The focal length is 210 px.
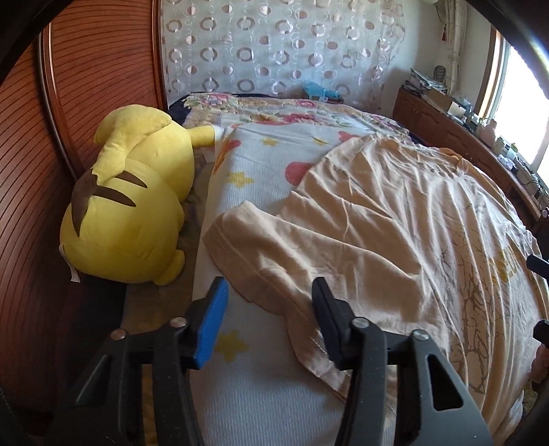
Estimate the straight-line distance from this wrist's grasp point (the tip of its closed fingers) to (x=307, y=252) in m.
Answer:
0.036

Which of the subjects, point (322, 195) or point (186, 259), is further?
point (186, 259)

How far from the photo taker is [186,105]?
2.908ft

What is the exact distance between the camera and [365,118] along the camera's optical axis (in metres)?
1.101

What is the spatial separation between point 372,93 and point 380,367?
2292 mm

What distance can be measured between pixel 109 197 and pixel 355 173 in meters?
0.347

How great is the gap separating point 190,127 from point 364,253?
2.658 ft

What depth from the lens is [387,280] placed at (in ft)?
0.423

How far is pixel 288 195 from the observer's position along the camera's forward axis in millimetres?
187

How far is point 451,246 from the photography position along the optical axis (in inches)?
6.37

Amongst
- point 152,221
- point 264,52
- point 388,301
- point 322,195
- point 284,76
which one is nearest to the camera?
point 388,301

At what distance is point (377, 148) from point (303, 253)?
234 millimetres

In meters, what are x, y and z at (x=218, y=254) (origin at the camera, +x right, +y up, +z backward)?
(-0.034, -0.016, -0.141)

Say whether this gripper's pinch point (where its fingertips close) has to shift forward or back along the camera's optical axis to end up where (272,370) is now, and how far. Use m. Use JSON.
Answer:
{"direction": "back", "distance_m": 0.031}

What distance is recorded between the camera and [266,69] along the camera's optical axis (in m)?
1.467

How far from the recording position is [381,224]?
0.157 meters

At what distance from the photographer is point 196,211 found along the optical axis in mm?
447

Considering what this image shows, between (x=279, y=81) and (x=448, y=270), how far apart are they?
1.981 m

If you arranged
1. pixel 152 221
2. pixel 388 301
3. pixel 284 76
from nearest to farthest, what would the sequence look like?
pixel 388 301 → pixel 152 221 → pixel 284 76

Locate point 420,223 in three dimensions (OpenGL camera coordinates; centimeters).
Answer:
(15.7, 0.8, -17.9)

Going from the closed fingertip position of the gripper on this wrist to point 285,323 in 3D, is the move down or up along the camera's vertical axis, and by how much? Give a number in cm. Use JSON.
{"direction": "down", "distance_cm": 2.0}

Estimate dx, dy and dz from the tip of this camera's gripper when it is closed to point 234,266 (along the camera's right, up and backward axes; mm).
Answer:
(-22, 12, -4)

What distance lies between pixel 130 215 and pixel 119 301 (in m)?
0.191

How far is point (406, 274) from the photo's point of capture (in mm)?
128

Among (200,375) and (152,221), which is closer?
(200,375)

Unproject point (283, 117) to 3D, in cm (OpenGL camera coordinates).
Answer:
(7.2, 56.1, -94.1)
